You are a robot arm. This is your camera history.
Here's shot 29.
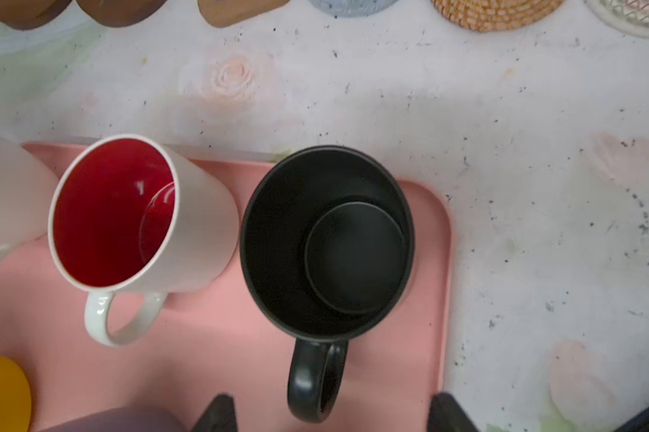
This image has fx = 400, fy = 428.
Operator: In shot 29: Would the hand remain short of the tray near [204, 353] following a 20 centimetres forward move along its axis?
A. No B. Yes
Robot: A
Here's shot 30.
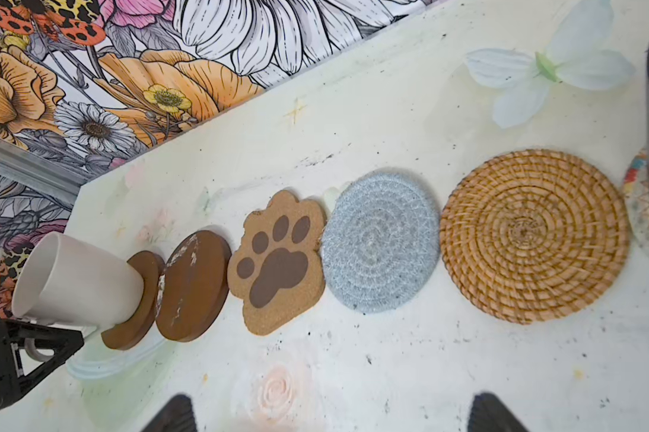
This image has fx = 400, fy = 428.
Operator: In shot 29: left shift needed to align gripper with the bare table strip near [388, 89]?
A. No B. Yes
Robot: A
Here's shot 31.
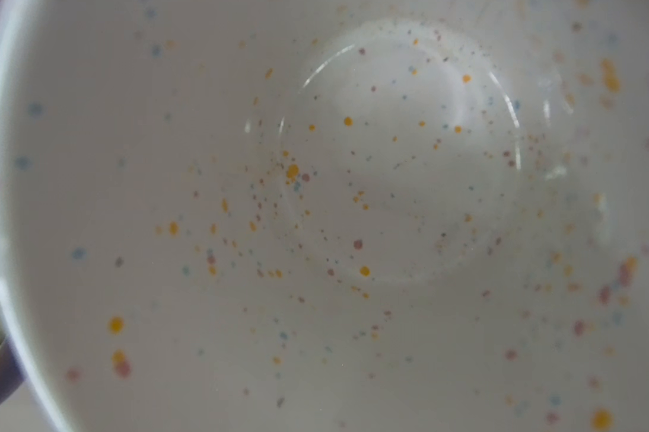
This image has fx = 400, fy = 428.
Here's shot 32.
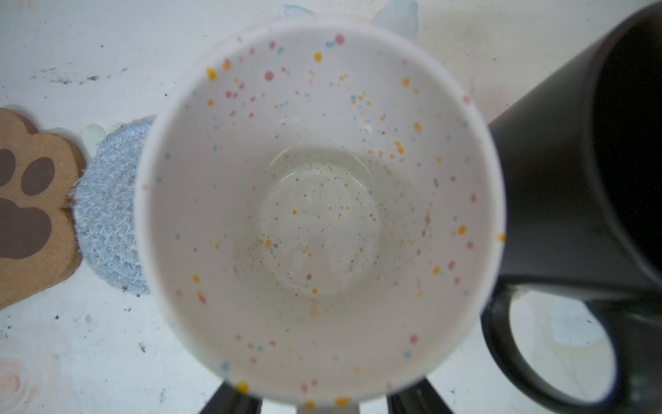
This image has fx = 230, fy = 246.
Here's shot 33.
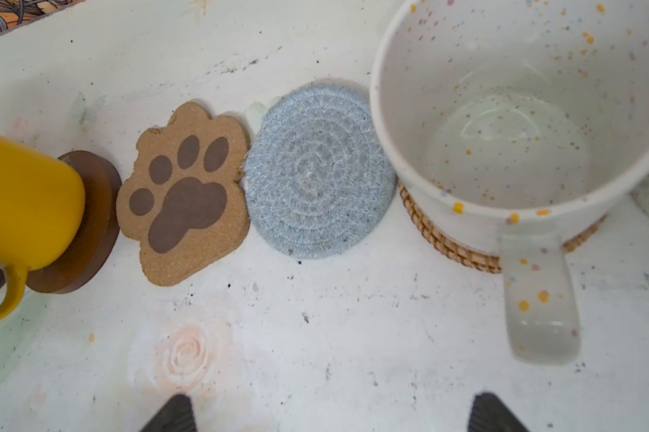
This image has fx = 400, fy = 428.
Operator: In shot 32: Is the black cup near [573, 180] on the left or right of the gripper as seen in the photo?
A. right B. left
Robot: A
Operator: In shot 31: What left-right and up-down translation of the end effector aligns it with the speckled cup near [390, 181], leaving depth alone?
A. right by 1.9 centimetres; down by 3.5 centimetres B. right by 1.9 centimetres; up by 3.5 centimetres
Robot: B
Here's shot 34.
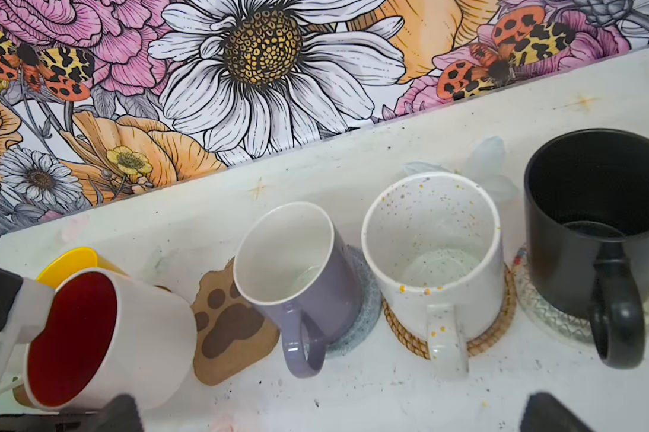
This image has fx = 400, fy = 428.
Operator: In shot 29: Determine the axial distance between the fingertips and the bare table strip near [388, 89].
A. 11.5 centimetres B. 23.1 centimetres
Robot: B
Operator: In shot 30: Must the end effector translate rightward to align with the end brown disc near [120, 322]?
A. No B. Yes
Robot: A
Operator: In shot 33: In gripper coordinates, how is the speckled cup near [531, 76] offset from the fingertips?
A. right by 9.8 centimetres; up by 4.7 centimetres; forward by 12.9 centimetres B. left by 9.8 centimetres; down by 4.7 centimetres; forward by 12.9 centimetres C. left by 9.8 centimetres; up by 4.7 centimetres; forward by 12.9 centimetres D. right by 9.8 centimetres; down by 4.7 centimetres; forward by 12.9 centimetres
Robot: A
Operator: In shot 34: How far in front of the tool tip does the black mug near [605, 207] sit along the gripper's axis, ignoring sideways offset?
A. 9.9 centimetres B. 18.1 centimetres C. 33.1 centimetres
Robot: B
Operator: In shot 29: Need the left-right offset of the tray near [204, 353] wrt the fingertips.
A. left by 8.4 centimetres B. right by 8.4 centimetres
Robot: A
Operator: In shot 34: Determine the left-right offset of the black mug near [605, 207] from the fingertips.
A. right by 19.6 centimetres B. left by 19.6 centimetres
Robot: A
